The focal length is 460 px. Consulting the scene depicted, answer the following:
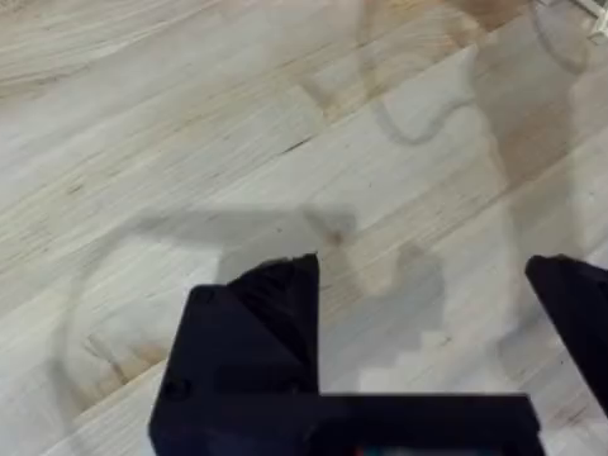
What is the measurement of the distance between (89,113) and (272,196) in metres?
0.157

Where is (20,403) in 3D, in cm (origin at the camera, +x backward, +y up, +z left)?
(-33.8, -12.7, 20.4)

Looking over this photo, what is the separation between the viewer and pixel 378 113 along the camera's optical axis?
406 millimetres

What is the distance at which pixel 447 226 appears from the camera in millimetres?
405

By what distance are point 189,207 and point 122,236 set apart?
0.055 m

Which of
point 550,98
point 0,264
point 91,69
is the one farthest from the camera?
point 550,98

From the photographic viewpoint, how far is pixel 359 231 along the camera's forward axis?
392 millimetres

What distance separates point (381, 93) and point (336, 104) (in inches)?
1.72

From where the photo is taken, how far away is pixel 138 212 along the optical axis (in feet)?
1.201

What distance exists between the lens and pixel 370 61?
411 millimetres

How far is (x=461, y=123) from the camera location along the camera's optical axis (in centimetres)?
41.8

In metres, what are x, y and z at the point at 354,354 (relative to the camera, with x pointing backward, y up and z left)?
(-0.380, -0.104, -0.042)

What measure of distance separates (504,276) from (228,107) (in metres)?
0.283

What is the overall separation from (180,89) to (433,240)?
9.79 inches

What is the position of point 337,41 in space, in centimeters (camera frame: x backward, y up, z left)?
(-40.8, 16.5, -3.0)

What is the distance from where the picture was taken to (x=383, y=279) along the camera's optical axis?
390mm

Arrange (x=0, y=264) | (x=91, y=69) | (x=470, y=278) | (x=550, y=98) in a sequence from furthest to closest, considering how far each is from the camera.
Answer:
(x=550, y=98) → (x=470, y=278) → (x=91, y=69) → (x=0, y=264)

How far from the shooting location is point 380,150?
40.3 cm

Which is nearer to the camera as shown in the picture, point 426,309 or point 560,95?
point 426,309

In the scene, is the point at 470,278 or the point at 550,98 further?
the point at 550,98

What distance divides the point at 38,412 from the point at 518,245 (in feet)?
1.352

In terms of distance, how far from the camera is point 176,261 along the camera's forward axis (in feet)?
1.202

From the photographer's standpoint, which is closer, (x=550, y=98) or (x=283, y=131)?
(x=283, y=131)
